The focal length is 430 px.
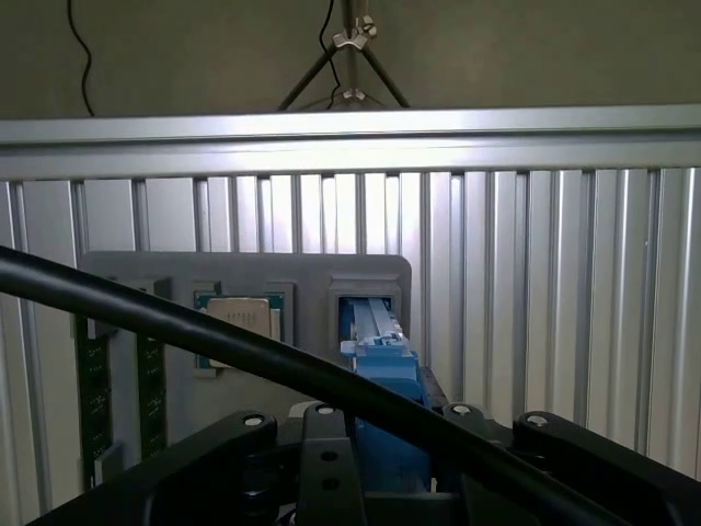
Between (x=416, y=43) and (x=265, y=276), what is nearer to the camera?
(x=265, y=276)

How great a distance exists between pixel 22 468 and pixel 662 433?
0.427 meters

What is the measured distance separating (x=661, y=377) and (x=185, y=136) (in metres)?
0.338

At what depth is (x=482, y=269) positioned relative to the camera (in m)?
0.271

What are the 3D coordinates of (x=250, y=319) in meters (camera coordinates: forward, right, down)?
(0.251, -0.058, 0.030)

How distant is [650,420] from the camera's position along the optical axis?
0.907 ft

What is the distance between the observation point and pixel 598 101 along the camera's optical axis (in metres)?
1.099

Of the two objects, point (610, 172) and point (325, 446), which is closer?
point (325, 446)

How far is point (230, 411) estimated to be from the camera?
10.71 inches

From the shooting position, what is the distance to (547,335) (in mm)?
274

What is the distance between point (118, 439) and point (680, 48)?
1437 mm

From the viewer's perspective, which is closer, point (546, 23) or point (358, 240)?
point (358, 240)

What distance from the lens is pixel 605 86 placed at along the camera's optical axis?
3.571ft

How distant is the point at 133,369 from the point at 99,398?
1.00 inches

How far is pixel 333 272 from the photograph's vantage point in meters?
0.263

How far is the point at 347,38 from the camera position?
0.697 metres

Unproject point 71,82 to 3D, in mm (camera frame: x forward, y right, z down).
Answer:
(1098, -718, -477)

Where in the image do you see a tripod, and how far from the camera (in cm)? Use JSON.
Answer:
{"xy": [348, 66], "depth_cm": 85.8}
